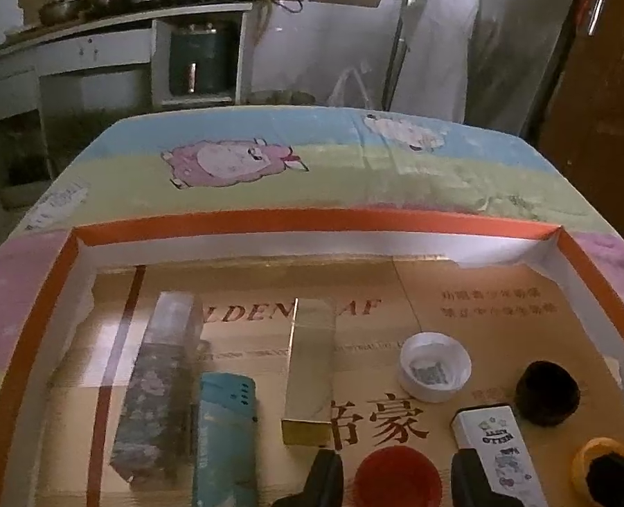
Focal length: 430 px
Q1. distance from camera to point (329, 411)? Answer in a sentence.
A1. Relative to the camera, point (329, 411) sits at a depth of 141 mm.

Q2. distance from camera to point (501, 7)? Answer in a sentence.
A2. Relative to the camera, point (501, 7) sits at a depth of 1405 mm.

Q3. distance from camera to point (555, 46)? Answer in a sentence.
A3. Relative to the camera, point (555, 46) sits at a depth of 926 mm.

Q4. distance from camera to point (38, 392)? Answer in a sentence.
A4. Relative to the camera, point (38, 392) sits at a depth of 156 mm.

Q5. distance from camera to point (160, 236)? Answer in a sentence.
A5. Relative to the camera, point (160, 236) sits at a depth of 227 mm.

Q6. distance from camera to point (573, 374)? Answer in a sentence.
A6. Relative to the camera, point (573, 374) sits at a depth of 179 mm.

